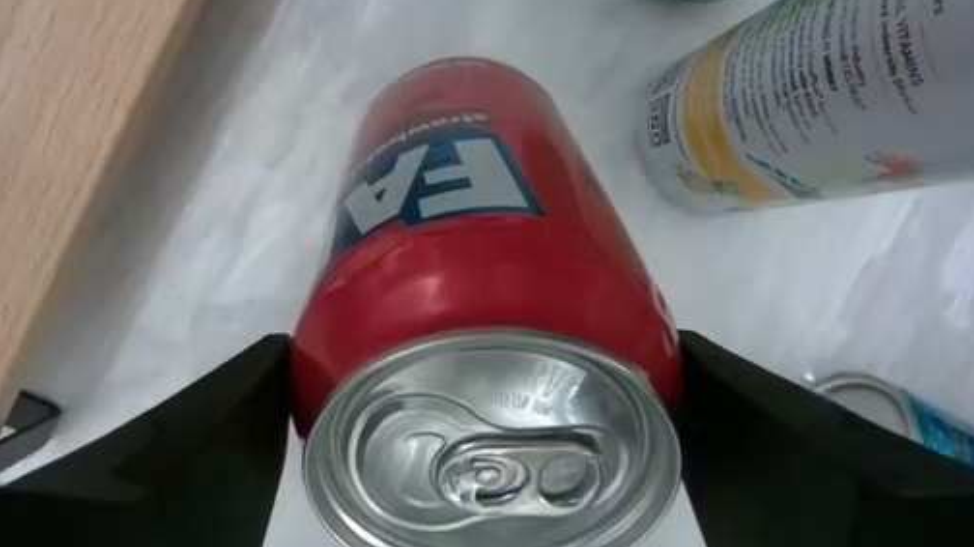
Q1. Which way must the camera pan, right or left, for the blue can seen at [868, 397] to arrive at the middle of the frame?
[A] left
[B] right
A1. B

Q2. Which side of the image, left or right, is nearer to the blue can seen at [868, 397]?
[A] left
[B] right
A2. B

